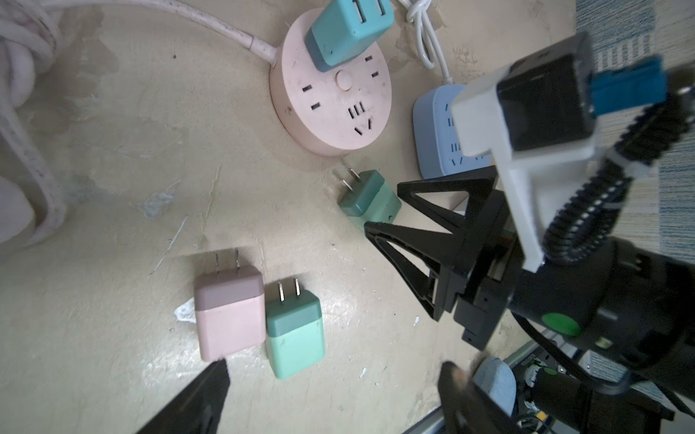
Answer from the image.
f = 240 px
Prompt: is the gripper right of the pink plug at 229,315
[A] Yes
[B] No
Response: A

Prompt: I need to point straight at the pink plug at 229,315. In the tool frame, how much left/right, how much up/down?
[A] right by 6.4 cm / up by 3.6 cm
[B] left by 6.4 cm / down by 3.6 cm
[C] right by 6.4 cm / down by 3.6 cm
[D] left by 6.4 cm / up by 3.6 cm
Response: B

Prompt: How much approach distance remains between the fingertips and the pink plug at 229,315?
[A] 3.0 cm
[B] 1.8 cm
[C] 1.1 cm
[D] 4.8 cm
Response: D

